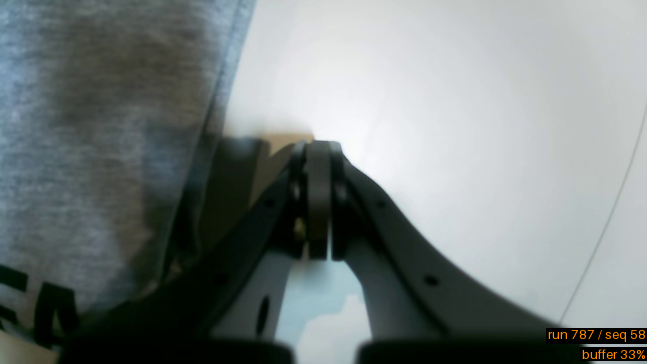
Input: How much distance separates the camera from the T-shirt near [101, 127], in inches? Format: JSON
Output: {"value_in": 4.4}
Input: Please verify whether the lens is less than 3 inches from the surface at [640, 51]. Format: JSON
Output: {"value": false}
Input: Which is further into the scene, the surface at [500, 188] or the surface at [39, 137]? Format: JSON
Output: {"value": "surface at [500, 188]"}
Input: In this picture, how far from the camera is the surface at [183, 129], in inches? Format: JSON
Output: {"value_in": 4.6}
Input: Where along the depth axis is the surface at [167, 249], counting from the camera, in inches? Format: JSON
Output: {"value_in": 5.0}
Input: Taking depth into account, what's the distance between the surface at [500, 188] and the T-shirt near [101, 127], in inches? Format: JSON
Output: {"value_in": 7.6}
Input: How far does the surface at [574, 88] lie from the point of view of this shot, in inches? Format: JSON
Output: {"value_in": 5.6}
